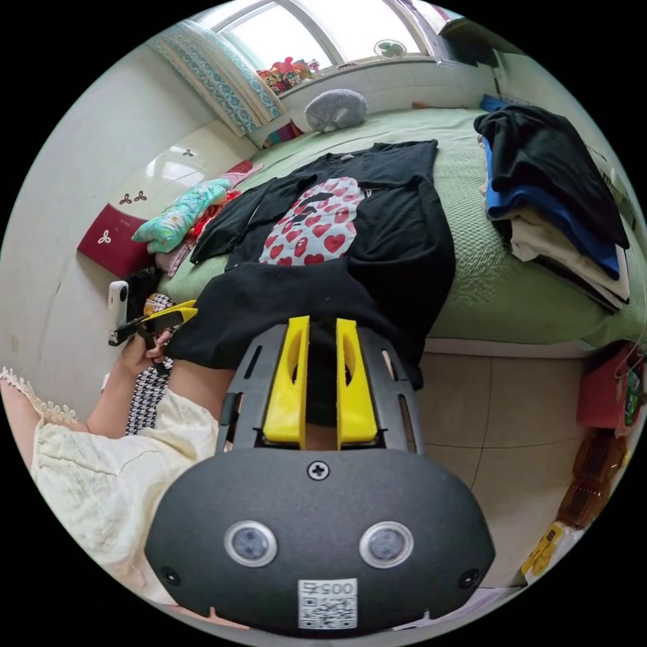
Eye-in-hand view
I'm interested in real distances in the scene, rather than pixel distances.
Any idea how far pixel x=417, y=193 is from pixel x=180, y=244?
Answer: 95.4 centimetres
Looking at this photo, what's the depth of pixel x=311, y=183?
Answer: 45.1 centimetres
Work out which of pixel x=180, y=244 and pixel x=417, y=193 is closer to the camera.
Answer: pixel x=417, y=193
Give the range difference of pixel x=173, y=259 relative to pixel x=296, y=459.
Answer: 61.6 centimetres
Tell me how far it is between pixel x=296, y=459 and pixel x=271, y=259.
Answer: 38.6 centimetres
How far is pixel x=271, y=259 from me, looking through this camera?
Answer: 37.2 centimetres
